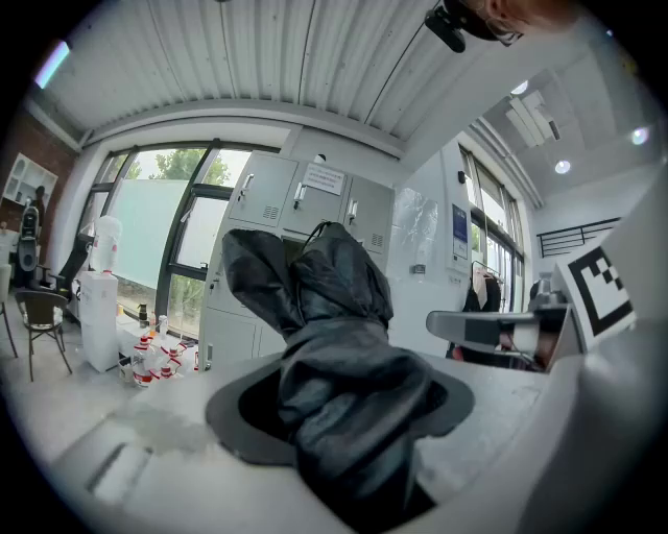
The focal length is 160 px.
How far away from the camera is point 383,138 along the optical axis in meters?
1.331

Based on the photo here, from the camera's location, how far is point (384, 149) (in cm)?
139.6

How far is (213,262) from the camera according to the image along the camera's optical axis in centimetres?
64.2

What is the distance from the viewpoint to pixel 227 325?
2.069 feet

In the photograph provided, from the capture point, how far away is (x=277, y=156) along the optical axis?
75.6cm

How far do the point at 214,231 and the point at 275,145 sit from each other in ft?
3.858

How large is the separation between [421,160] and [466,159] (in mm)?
2226

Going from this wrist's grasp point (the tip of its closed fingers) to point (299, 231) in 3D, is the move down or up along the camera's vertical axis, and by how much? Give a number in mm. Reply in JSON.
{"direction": "up", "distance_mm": 235}

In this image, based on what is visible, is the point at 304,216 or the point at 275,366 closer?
the point at 275,366

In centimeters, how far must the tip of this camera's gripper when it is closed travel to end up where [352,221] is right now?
76.7

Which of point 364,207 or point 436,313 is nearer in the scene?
point 436,313

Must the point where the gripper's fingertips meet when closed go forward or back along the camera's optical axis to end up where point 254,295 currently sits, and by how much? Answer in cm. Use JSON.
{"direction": "back", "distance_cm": 2.5}

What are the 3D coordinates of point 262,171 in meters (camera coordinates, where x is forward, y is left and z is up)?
(0.732, 0.401, 0.527)

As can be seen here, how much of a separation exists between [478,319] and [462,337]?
2.2 cm

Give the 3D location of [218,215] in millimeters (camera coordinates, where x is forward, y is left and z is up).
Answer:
(1321, 1176, 531)

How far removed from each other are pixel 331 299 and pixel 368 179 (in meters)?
0.967

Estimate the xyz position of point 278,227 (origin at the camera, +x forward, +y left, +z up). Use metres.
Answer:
(0.729, 0.283, 0.197)

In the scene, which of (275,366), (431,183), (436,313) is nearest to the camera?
(275,366)

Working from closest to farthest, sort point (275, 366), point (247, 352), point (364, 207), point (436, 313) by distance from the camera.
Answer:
point (275, 366) → point (436, 313) → point (247, 352) → point (364, 207)

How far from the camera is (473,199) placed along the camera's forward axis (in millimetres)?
2069

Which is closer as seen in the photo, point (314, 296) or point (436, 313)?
point (314, 296)

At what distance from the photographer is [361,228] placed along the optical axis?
32.32 inches

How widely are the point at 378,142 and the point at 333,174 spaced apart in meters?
1.030

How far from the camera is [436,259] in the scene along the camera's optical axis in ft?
4.694

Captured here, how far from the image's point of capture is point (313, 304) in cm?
9.6

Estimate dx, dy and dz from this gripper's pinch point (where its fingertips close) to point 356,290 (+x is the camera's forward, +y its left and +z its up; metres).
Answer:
(-0.009, -0.005, 0.039)

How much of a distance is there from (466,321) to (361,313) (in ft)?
0.319
